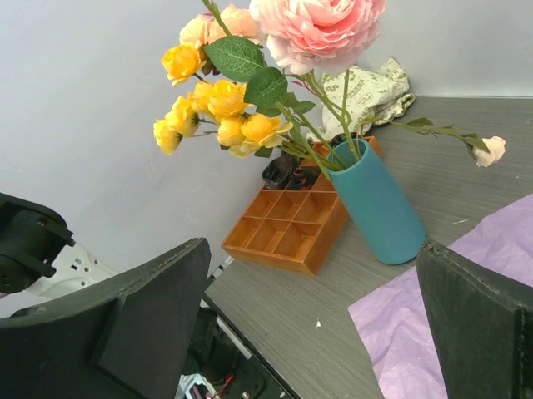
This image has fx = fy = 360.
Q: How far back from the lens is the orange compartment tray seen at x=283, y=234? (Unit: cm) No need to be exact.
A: 74 cm
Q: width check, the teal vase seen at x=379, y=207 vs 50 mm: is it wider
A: yep
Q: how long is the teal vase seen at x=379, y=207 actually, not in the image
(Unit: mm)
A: 218 mm
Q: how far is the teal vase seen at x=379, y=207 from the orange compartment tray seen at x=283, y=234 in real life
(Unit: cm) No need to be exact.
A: 28 cm
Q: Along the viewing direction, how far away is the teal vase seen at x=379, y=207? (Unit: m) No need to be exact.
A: 0.52 m
